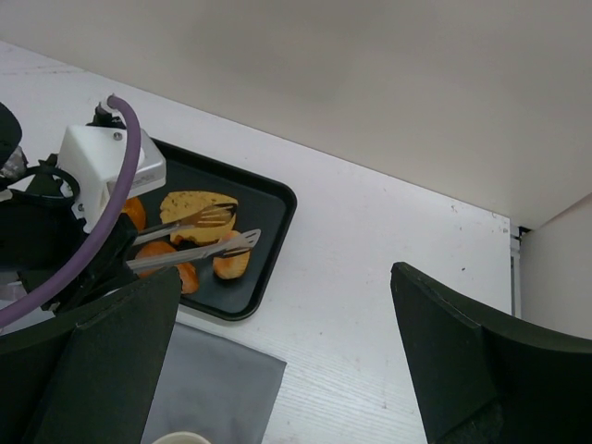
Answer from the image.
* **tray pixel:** x=272, y=213
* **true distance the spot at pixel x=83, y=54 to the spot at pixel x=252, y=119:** 13 inches.
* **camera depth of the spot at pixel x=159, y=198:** 23 inches.
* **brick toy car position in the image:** Not found.
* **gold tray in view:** No.
